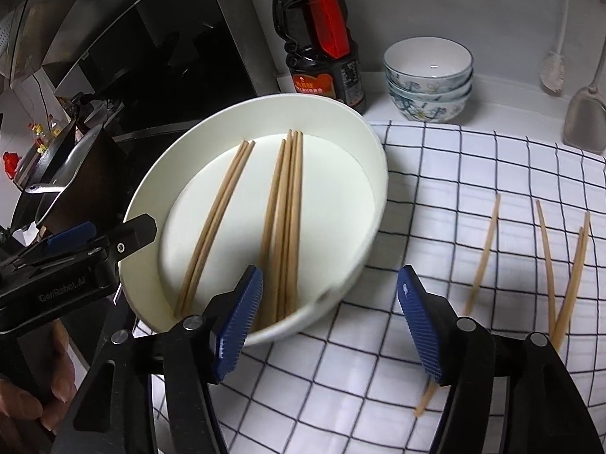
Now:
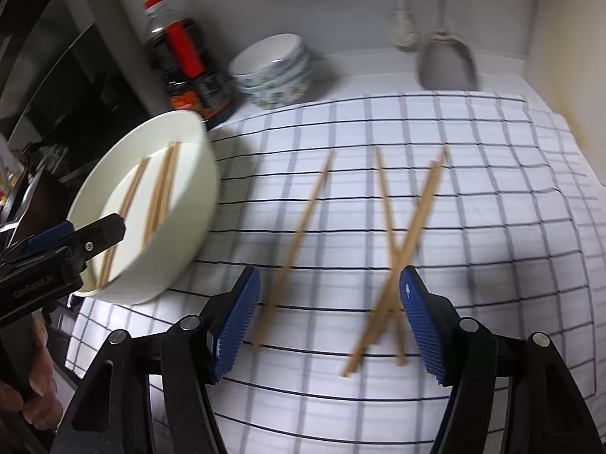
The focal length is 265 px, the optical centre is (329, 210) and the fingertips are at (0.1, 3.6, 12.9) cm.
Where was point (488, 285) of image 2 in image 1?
[605, 353]
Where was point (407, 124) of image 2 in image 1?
[559, 180]
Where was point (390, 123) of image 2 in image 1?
[546, 175]
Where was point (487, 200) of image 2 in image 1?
out of view
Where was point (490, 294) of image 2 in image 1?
[605, 361]
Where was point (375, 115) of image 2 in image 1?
[534, 163]
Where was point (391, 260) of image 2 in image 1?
[549, 326]
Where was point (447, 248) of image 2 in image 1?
[586, 317]
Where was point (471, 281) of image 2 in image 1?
[596, 348]
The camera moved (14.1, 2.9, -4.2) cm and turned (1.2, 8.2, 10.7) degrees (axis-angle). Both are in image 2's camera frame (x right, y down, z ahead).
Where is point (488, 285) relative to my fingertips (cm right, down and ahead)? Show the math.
Same point in image 1: (605, 353)
Lens distortion: too large to triangulate
Depth: about 20.1 cm
Right of the camera: about 14.3 cm
Down from the camera: about 6.8 cm
From the fingertips = (right, down, depth) - fingertips = (14.3, 6.8, 20.1) - (0.1, 3.6, 12.9) = (14.2, 3.2, 7.2) cm
Would the fingertips close on that exact spot? no
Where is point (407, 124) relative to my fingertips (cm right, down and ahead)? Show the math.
Same point in image 1: (559, 180)
Lens distortion: too large to triangulate
Depth: about 31.7 cm
Right of the camera: about 10.0 cm
Down from the camera: about -11.1 cm
From the fingertips = (right, down, depth) - fingertips = (10.0, -11.1, 31.7) - (0.1, 3.6, 12.9) = (9.9, -14.7, 18.8) cm
Would the fingertips close on that exact spot? no
